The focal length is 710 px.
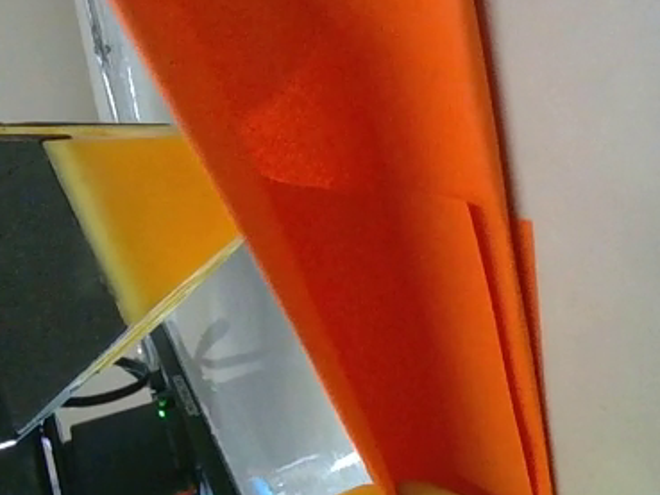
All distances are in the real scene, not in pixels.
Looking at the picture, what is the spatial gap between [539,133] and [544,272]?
0.014 metres

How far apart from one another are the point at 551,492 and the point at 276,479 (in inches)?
6.45

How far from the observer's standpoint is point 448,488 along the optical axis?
9.1cm

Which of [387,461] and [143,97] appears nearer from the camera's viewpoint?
[387,461]

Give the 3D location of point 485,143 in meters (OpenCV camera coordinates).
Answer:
(0.016, -0.010, 0.069)

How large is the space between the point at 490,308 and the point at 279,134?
1.21 inches

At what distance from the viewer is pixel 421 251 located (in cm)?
8.2

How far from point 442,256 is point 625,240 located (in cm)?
2.6

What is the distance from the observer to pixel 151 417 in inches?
15.91

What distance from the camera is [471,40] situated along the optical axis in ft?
0.223

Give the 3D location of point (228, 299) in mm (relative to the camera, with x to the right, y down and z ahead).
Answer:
(-33, 17, 235)

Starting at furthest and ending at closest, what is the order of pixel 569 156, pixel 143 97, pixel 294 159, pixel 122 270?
pixel 143 97 → pixel 122 270 → pixel 294 159 → pixel 569 156

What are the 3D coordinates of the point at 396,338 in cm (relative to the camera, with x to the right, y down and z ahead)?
(0.8, 1.1, 8.6)

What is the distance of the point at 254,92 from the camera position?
0.080m

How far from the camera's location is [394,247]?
0.274ft

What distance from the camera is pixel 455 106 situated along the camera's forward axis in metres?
0.071

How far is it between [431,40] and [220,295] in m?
0.184

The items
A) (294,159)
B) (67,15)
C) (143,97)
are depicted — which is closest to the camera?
(294,159)

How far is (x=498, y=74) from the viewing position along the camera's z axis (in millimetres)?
67

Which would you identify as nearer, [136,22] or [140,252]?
[136,22]

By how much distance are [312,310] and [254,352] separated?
0.132 metres

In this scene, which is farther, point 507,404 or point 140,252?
point 140,252

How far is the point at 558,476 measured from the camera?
73mm
